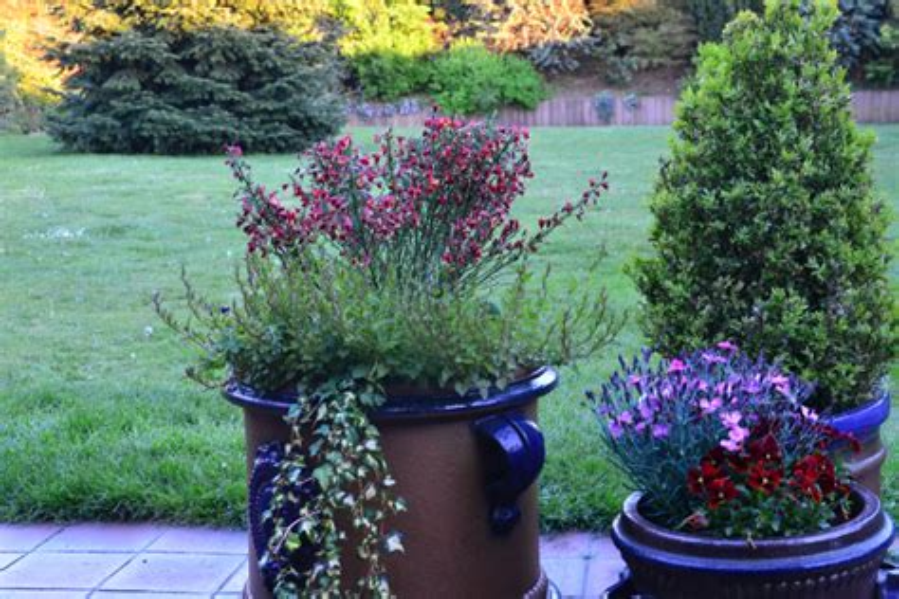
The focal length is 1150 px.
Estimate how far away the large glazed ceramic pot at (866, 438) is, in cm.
298.8
